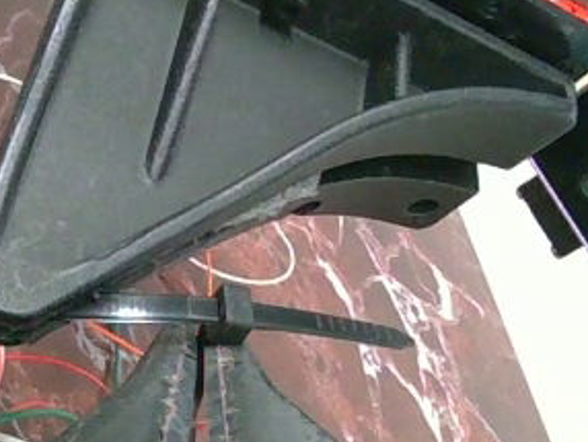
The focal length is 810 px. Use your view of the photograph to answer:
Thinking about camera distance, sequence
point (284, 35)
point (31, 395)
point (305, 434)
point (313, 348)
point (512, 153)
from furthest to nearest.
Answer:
1. point (313, 348)
2. point (31, 395)
3. point (512, 153)
4. point (284, 35)
5. point (305, 434)

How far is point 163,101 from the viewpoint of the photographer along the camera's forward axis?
0.13 m

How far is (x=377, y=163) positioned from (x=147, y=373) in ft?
0.26

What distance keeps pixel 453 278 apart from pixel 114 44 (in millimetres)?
633

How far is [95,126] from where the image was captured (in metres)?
0.12

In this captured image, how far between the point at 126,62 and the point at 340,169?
0.05 metres

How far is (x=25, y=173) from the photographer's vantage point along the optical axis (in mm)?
116

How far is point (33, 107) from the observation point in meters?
0.12

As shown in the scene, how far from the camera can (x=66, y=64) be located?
0.13m

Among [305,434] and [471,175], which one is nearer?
[305,434]

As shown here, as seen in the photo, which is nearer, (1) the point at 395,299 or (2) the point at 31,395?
(2) the point at 31,395

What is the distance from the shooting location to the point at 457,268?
0.76 meters

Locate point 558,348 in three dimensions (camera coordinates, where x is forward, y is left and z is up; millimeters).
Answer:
(767, -240, -117)

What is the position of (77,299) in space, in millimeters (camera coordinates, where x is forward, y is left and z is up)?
(115, 32, -11)

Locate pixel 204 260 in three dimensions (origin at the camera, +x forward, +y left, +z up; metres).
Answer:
(0.428, 0.048, -0.021)

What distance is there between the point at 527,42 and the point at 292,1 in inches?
1.89

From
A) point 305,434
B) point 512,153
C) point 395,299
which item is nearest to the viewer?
point 305,434

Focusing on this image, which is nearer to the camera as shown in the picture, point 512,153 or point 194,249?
point 194,249

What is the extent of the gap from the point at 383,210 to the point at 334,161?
1.79 inches

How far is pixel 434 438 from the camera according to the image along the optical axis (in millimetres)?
534

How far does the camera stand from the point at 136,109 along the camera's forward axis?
130 millimetres

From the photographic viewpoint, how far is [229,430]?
0.09 m

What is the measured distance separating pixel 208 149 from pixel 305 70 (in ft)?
0.09
